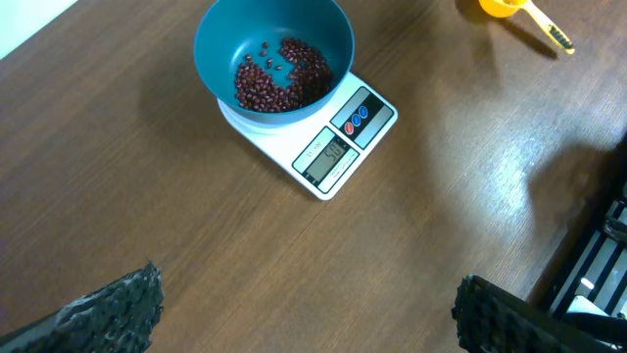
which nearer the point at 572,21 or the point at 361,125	the point at 361,125
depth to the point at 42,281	0.367 meters
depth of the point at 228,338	0.352 meters
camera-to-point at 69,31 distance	0.459 meters
